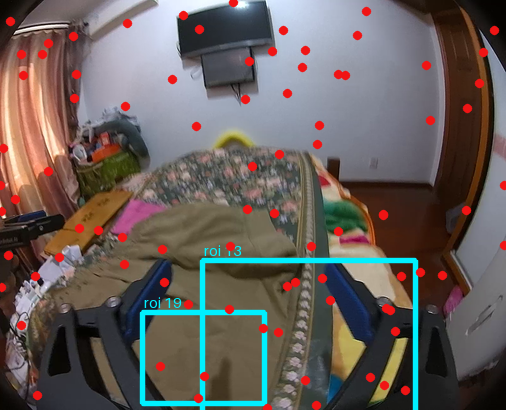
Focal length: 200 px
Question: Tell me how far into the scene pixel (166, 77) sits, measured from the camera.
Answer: roughly 129.4 cm

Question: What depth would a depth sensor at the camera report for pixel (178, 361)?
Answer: roughly 14.4 cm

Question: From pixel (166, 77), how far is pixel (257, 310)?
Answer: roughly 180.1 cm

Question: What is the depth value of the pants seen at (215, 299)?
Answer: roughly 24.3 cm

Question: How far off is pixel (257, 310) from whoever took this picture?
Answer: roughly 23.0 cm

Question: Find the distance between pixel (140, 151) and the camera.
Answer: roughly 159.7 cm

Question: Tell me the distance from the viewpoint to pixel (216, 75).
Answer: roughly 121.2 cm

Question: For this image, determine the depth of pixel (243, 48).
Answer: roughly 107.2 cm

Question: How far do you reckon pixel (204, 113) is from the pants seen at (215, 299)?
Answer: roughly 156.1 cm

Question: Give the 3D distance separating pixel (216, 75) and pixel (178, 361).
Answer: roughly 159.2 cm

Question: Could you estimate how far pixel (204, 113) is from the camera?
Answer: roughly 145.9 cm

